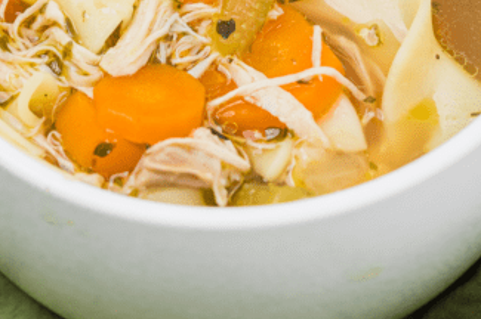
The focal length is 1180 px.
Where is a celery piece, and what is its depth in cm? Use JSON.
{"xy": [243, 6], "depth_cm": 23.1}
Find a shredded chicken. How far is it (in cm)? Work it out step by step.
Position in the image: (191, 166)
Endpoints: (133, 170), (249, 163)
Size in pixels = sqrt((249 - 133)^2 + (170 - 163)^2) = 116 px
Physical size ≈ 2.1 cm
Depth = focal length * physical size / size in pixels = 1180 * 2.1 / 116 = 21.4 cm
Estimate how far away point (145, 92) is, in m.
0.221
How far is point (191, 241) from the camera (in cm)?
18.6
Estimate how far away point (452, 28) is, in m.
0.242
